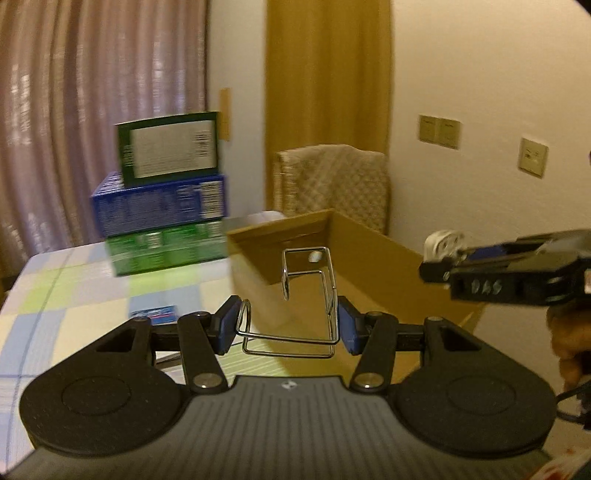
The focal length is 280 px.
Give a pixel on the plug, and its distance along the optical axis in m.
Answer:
(445, 246), 0.210 m

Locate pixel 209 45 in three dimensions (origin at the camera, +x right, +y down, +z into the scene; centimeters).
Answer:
(-41.1, -98.1, 114.0)

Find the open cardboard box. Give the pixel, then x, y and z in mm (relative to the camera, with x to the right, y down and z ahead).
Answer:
(373,259), at (141, 41, 448)

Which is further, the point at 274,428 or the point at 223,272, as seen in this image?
the point at 223,272

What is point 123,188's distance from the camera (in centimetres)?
45.2

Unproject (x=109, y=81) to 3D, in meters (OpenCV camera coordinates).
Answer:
(-0.931, -0.794, 1.037)

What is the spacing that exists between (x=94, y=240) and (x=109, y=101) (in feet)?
2.564

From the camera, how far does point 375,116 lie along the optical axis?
2.907 feet

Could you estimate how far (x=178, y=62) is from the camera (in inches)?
46.52

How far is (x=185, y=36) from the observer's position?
3.699 feet

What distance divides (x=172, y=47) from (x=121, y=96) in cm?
37.3

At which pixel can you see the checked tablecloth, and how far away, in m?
(74,295), 0.436 m

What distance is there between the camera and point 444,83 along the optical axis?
0.680 m

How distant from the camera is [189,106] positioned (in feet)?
4.337

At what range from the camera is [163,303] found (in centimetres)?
45.5

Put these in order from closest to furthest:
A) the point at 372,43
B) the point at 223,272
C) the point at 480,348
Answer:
the point at 480,348
the point at 223,272
the point at 372,43

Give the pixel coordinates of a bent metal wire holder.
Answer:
(334, 308)

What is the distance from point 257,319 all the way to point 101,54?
1515 millimetres

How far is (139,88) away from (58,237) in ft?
3.153

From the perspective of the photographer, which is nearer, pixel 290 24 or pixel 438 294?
pixel 438 294

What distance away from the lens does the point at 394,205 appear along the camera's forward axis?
1.013 metres
